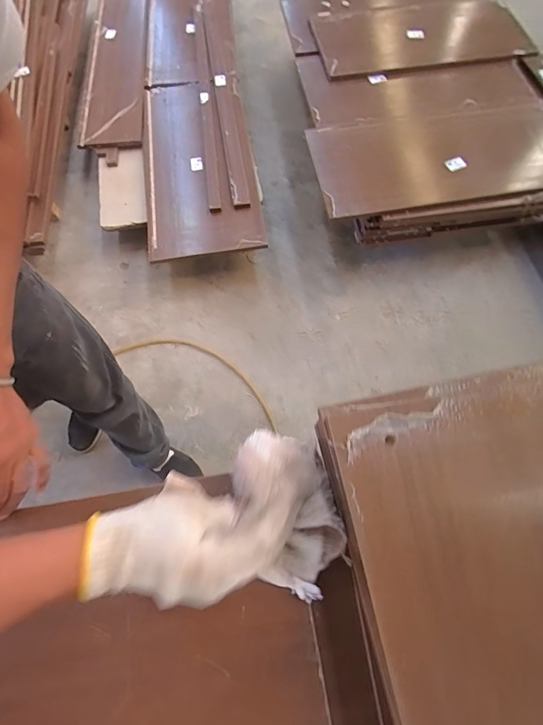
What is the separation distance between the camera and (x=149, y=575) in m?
0.263

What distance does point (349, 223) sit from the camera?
1.308m

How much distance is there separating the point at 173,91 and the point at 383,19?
36.44 inches

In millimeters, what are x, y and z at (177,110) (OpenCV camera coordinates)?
(-357, -958, 1330)

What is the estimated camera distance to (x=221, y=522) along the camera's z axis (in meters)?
0.295

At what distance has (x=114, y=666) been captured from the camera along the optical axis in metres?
0.325

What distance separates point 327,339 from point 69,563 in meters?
1.016

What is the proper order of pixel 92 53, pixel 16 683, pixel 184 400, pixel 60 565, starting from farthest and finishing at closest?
pixel 92 53 → pixel 184 400 → pixel 16 683 → pixel 60 565

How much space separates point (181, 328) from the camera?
3.973ft

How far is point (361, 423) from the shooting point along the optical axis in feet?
1.065

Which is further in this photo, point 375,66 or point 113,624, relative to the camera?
point 375,66

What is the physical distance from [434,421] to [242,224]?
3.340ft

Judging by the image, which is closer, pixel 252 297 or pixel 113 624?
pixel 113 624

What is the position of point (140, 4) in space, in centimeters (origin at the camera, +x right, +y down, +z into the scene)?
(-57.9, -158.0, 154.3)

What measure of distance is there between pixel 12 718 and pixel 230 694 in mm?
198

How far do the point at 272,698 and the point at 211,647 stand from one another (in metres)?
0.068

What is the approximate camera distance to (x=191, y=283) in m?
1.275

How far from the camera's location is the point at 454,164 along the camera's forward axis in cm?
114.0

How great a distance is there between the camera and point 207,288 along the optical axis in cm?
126.5

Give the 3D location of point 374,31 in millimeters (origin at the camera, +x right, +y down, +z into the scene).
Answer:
(456, -1464, 1547)

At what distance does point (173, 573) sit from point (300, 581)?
0.133m

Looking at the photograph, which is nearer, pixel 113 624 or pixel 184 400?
pixel 113 624

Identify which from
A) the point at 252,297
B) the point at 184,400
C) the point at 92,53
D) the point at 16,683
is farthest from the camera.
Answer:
the point at 92,53
